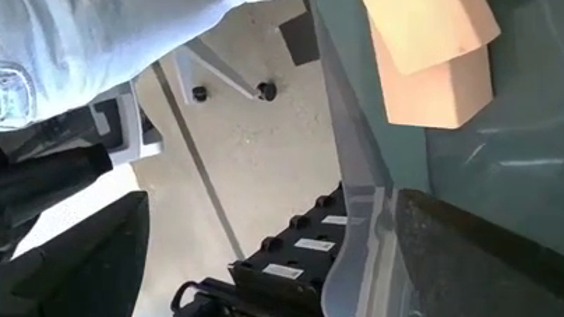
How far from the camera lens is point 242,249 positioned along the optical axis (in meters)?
2.048

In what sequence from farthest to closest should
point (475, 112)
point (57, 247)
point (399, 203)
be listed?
1. point (475, 112)
2. point (399, 203)
3. point (57, 247)

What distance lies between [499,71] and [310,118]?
4.218 feet

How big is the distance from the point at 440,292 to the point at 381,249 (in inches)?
4.58

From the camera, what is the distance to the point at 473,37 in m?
0.145

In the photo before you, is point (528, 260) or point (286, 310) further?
point (286, 310)

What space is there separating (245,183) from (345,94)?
1636mm

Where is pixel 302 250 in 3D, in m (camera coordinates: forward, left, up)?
(0.437, -0.017, -0.086)

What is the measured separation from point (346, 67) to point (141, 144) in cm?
105.5

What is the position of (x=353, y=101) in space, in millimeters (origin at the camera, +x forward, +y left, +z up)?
(228, -34, 29)

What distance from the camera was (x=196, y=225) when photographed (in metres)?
2.250

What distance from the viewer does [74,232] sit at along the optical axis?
0.077 m

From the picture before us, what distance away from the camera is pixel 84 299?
0.068 metres

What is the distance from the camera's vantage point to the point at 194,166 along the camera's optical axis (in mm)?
2052

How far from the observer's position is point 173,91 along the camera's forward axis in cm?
192.6

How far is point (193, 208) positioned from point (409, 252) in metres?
2.167

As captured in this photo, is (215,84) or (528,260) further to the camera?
(215,84)

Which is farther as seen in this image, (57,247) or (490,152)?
(490,152)

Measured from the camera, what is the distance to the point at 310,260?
0.417 metres

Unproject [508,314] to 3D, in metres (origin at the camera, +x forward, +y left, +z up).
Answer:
(0.076, -0.035, -0.024)

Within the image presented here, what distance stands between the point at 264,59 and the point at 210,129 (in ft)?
1.610

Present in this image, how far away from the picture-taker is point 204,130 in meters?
1.896

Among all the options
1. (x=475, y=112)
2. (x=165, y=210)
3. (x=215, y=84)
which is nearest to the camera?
(x=475, y=112)
